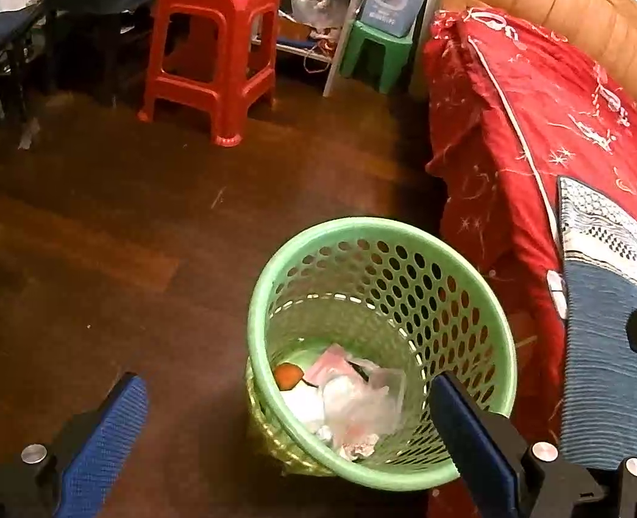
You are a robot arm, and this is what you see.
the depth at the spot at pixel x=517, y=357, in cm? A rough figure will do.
The depth of the spot at pixel x=517, y=357 is 35 cm.
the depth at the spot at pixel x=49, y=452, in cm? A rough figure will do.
The depth of the spot at pixel x=49, y=452 is 6 cm.
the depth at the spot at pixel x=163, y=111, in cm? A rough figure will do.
The depth of the spot at pixel x=163, y=111 is 110 cm.
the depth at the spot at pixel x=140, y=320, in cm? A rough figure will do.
The depth of the spot at pixel x=140, y=320 is 68 cm.
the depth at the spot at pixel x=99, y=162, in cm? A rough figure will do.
The depth of the spot at pixel x=99, y=162 is 90 cm.
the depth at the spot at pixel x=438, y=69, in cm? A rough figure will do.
The depth of the spot at pixel x=438, y=69 is 105 cm.
